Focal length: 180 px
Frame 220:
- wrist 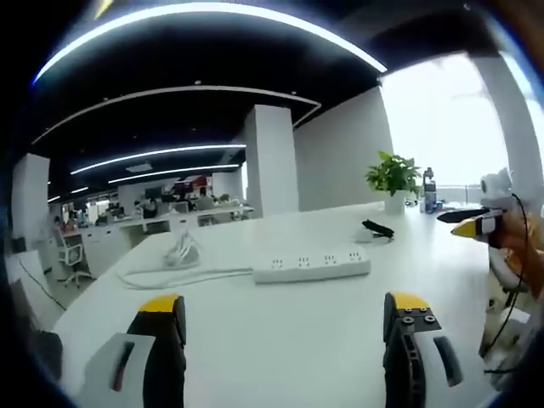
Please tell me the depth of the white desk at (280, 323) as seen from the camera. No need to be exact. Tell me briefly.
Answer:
About 0.2 m.
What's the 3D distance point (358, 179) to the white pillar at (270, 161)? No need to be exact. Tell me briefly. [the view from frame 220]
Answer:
~1.5 m
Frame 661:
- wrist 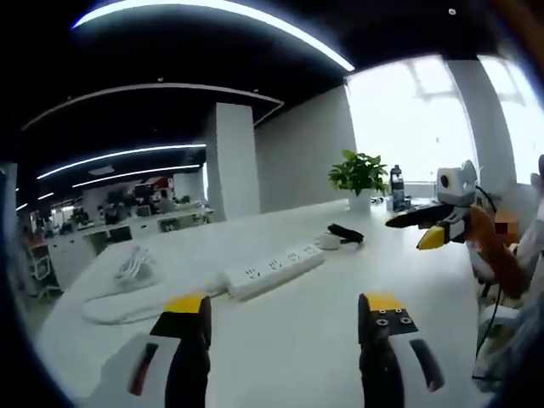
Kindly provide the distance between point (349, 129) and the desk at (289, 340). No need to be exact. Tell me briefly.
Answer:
Just about 2.7 m.
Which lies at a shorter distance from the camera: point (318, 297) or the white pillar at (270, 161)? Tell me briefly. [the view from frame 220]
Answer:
That would be point (318, 297).
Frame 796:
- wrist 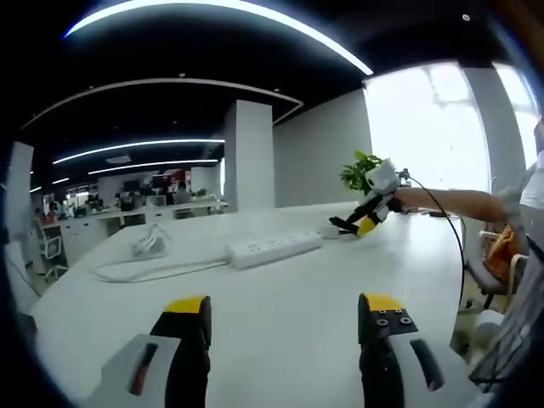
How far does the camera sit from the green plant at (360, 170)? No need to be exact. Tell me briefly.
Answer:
1.0 m or so.
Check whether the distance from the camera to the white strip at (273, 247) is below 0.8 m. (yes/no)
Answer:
yes
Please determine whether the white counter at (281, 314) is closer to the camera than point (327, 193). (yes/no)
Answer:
yes
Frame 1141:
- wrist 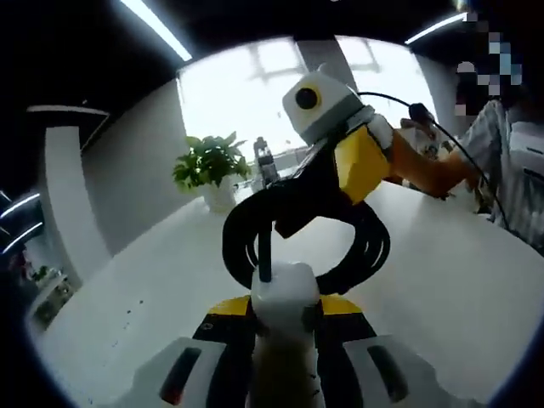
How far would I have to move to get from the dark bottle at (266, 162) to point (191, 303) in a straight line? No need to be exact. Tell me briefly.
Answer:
~0.7 m
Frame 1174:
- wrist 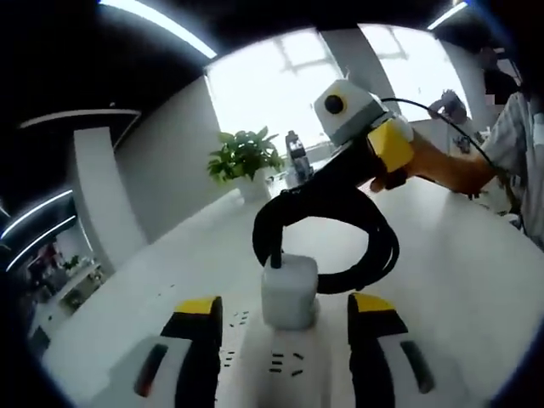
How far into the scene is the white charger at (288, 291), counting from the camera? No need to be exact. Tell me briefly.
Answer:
Around 0.1 m.
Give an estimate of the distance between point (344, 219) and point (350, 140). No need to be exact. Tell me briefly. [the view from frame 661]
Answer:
I'd say 2.0 m.
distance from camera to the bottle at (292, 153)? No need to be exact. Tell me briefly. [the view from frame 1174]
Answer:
About 0.8 m from the camera.
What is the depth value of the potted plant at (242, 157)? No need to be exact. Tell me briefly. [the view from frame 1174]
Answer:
The depth is 0.7 m.
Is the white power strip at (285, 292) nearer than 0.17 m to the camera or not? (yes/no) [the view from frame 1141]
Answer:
yes
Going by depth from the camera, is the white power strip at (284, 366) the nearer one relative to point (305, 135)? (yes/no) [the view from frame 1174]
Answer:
yes
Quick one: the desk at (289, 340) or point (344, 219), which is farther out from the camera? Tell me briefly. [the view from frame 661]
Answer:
Point (344, 219), I'd say.
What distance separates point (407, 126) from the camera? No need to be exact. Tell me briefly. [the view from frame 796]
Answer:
Depth: 1.7 m.
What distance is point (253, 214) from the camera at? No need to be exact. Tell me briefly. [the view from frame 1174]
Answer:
Roughly 0.6 m.
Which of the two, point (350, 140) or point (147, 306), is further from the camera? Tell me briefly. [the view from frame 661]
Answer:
Point (350, 140), by depth.
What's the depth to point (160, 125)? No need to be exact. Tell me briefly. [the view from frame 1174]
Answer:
Maybe 2.1 m.
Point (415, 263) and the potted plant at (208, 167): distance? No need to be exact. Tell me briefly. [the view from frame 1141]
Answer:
approx 0.7 m
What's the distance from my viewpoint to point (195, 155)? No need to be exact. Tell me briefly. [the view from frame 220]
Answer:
The depth is 4.8 m.
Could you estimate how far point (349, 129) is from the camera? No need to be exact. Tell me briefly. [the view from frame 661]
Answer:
It's roughly 2.3 m from the lens.
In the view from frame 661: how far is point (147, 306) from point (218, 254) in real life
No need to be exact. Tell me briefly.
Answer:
Close to 0.3 m.
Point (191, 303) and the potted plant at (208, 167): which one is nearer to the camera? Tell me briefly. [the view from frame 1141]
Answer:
Pretty sure it's point (191, 303).
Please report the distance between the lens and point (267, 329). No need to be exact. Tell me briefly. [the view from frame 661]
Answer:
Its depth is about 0.2 m.
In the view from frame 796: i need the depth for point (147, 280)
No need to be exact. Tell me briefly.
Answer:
Somewhere near 0.2 m.
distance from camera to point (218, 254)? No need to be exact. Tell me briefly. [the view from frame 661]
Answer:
That's 0.5 m.
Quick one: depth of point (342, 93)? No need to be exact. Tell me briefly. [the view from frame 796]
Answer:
2.4 m.
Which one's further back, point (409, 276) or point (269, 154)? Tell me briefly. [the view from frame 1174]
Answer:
Point (269, 154), I'd say.
